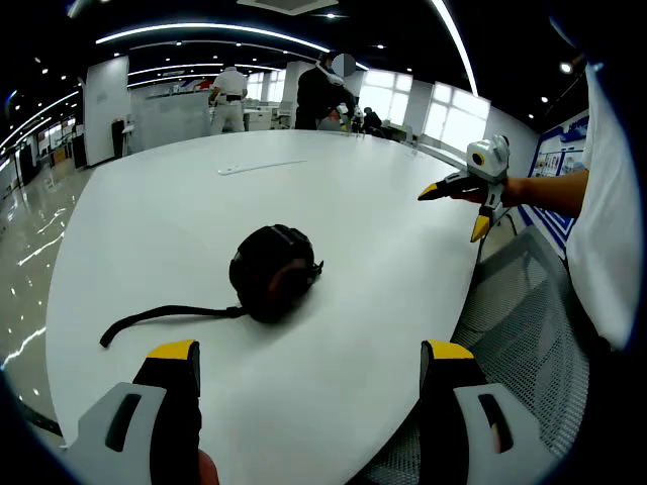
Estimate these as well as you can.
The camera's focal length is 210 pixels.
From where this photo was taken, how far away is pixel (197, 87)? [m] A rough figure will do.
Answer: 3.98 m.
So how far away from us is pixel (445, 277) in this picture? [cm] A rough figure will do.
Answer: 31 cm.
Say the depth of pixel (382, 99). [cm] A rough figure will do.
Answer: 464 cm.
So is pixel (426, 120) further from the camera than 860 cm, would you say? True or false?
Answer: False.
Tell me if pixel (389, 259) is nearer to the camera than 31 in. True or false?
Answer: True.
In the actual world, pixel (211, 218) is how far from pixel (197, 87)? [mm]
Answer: 6497 mm.
